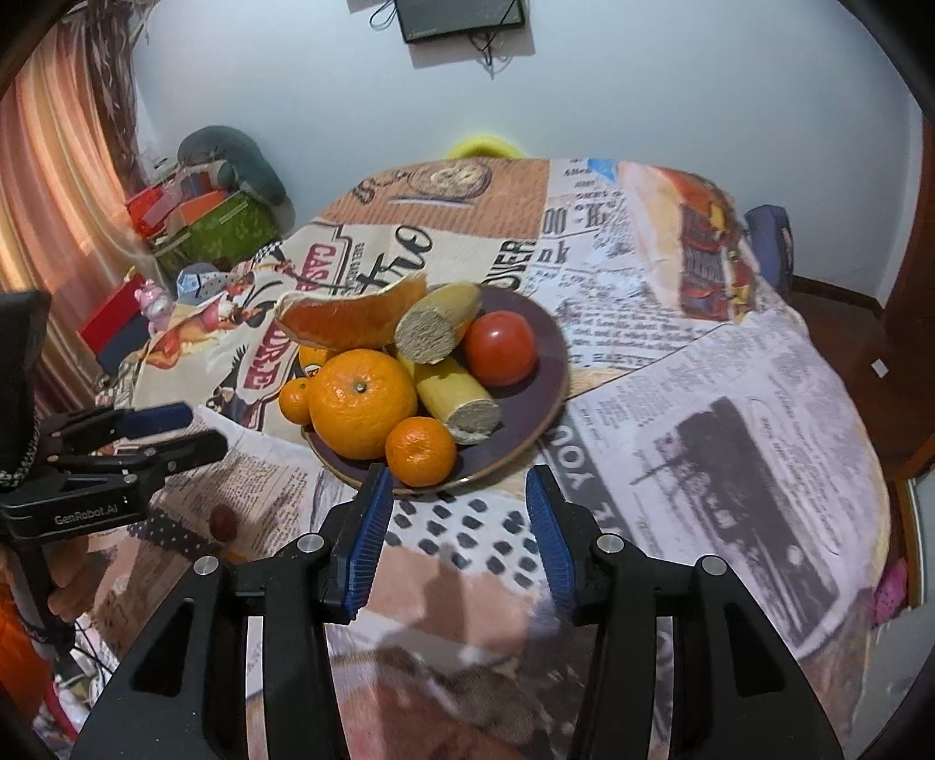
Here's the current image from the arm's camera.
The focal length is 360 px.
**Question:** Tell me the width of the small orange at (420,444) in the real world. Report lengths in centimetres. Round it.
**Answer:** Roughly 4 centimetres.

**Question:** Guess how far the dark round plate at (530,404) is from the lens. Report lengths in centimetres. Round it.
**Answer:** Roughly 22 centimetres.

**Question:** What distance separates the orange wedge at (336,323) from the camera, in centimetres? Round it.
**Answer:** Roughly 20 centimetres.

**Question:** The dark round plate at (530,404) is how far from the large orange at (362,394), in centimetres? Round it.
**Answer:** Roughly 10 centimetres.

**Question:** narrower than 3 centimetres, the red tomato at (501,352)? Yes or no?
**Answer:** No.

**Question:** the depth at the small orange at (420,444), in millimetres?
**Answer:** Roughly 181 millimetres.

